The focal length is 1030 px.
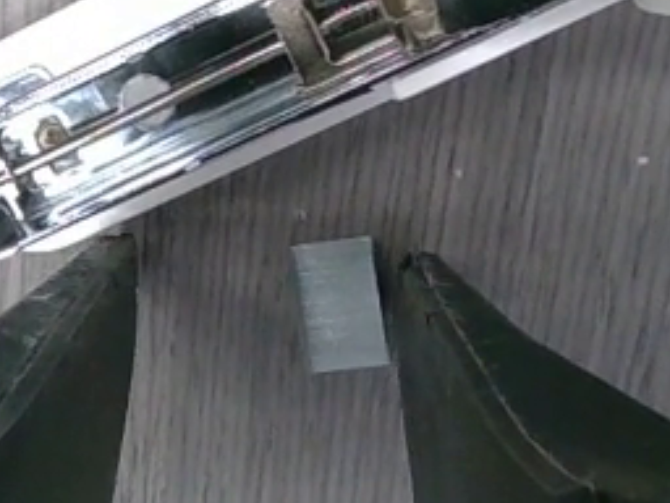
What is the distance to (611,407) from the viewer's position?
0.090 metres

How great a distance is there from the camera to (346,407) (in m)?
0.163

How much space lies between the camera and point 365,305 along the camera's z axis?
155mm

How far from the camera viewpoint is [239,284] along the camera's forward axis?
0.155m

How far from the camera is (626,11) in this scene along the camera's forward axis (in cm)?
13.7

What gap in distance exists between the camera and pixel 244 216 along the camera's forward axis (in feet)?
0.494

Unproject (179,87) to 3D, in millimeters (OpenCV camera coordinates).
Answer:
(-18, -19, 118)

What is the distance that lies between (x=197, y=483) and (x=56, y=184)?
0.211 ft

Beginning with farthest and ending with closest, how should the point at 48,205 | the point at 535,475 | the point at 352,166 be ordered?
the point at 352,166
the point at 48,205
the point at 535,475

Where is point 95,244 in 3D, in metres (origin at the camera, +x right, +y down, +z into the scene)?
(-0.035, -0.001, 0.149)

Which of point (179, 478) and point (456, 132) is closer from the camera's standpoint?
point (456, 132)

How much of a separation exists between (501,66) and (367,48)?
0.034 m

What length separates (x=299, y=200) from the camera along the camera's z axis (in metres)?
0.149

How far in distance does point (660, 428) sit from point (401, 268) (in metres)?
0.060

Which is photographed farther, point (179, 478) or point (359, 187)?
point (179, 478)

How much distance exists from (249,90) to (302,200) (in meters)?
0.034

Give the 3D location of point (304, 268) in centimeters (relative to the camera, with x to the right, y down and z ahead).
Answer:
(-0.5, 0.2, 15.3)

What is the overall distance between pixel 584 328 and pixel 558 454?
3.19 inches

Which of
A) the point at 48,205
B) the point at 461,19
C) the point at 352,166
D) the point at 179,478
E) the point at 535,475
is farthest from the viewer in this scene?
the point at 179,478

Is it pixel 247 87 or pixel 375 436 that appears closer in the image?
pixel 247 87

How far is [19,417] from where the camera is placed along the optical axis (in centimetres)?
8.5

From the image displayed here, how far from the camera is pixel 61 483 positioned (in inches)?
4.02

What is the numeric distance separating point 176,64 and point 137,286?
0.145 feet
